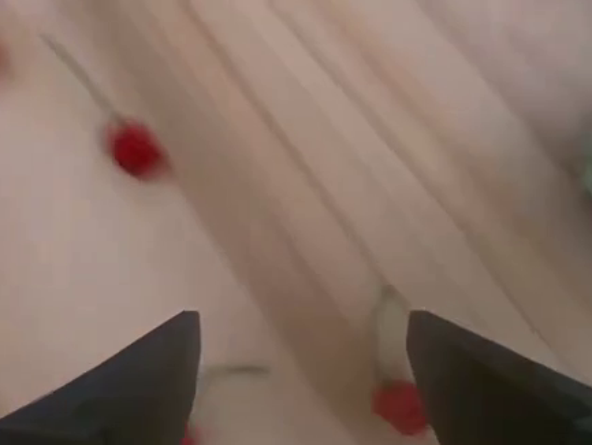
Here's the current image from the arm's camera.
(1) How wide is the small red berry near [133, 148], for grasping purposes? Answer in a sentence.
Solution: Side to side, the width of the small red berry near [133, 148] is about 2.0cm.
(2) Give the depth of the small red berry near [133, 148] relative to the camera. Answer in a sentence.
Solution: The camera sees the small red berry near [133, 148] at a depth of 18.5cm.
